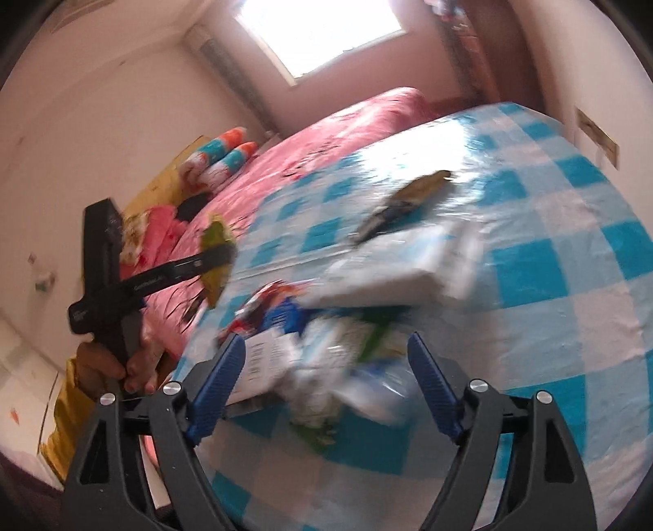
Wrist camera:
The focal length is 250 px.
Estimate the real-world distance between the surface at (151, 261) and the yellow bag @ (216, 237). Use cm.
162.8
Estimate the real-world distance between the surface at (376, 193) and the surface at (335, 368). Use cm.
25.3
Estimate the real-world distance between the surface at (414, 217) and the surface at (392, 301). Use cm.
13.2
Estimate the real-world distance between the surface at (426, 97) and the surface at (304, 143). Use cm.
160.9
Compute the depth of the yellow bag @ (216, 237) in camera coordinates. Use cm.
23.0
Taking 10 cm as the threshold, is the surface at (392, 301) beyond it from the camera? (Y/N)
Y
